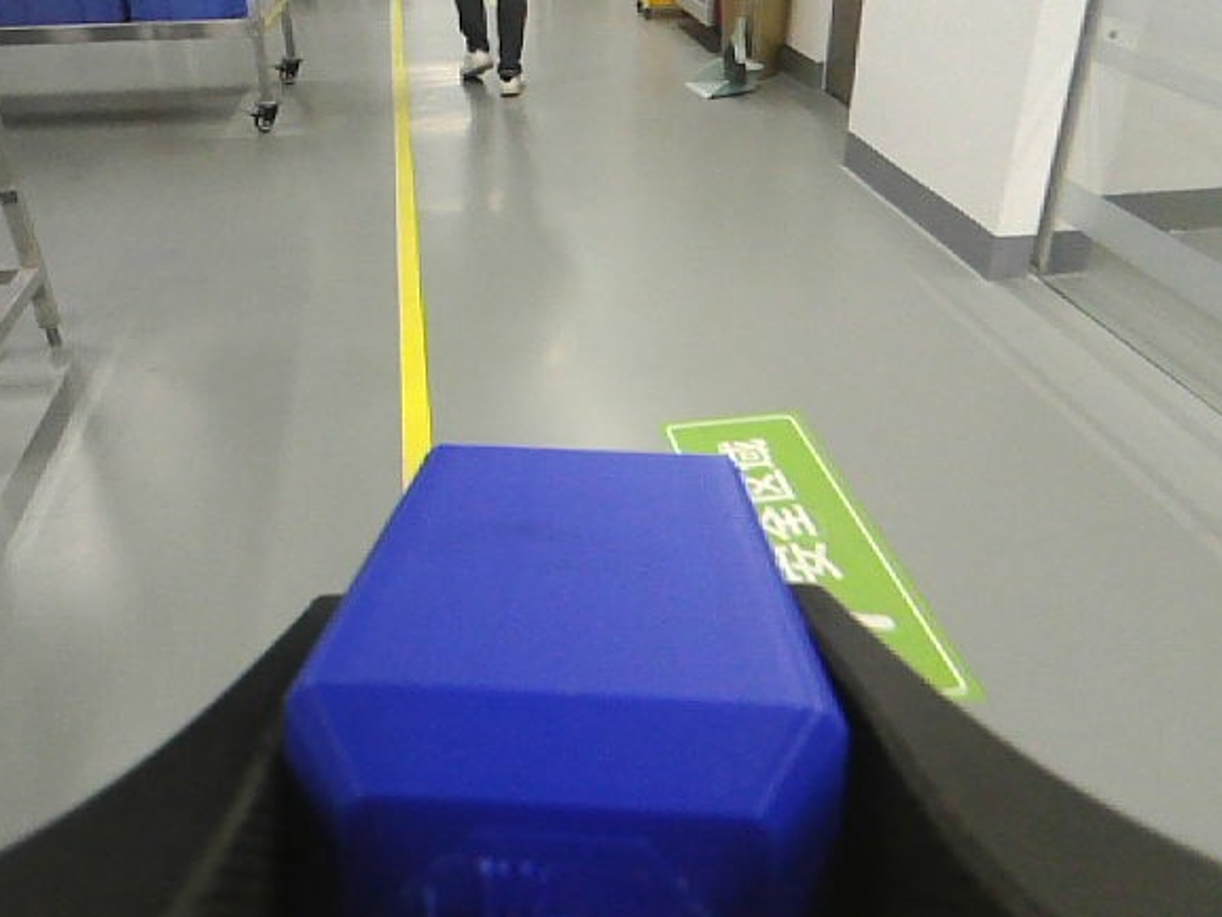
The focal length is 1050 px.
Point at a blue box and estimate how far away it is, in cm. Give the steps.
Location: (566, 714)
Endpoints: (289, 697), (833, 697)
Size in pixels = 833 − 289 = 544 px
Actual size ≈ 4.6 cm
Distance from the camera = focal length × actual size ÷ size in pixels = 1050 × 4.6 ÷ 544 = 8.9 cm
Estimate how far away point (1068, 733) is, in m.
1.374
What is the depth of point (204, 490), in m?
1.888
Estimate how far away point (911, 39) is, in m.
2.902
